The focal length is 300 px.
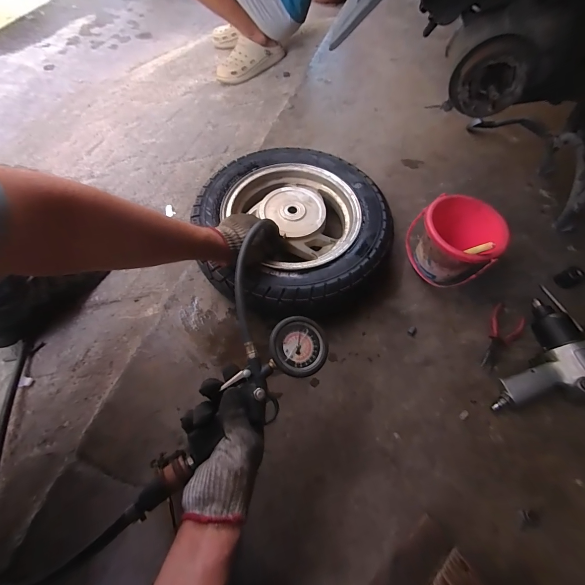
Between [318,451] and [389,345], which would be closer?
[318,451]

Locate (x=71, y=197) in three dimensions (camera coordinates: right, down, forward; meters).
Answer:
(-0.194, -0.083, 0.264)

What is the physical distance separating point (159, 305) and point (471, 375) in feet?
2.04

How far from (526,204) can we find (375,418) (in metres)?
0.70

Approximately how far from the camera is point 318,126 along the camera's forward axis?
903 millimetres

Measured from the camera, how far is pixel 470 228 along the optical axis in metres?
0.59

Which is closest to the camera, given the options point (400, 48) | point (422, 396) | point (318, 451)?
point (318, 451)

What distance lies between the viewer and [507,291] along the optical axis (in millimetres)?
651

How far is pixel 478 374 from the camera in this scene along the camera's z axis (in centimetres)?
56.5

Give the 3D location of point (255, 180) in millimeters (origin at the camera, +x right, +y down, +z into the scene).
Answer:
(-82, -251, 674)

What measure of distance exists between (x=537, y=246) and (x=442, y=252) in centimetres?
34.2

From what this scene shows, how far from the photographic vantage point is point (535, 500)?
1.534 feet

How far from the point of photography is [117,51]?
1.64 m

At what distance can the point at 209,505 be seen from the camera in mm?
294

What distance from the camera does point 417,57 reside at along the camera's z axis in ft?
3.65

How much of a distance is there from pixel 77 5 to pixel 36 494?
2.75 m

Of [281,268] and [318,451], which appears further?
[281,268]

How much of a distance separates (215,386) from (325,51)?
130.9cm

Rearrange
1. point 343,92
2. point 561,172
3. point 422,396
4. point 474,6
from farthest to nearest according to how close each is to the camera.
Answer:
point 343,92
point 561,172
point 474,6
point 422,396

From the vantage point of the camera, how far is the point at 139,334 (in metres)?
0.59

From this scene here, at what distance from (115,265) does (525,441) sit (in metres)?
0.69

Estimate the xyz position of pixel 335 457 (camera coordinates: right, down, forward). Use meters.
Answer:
(0.068, 0.262, 0.479)
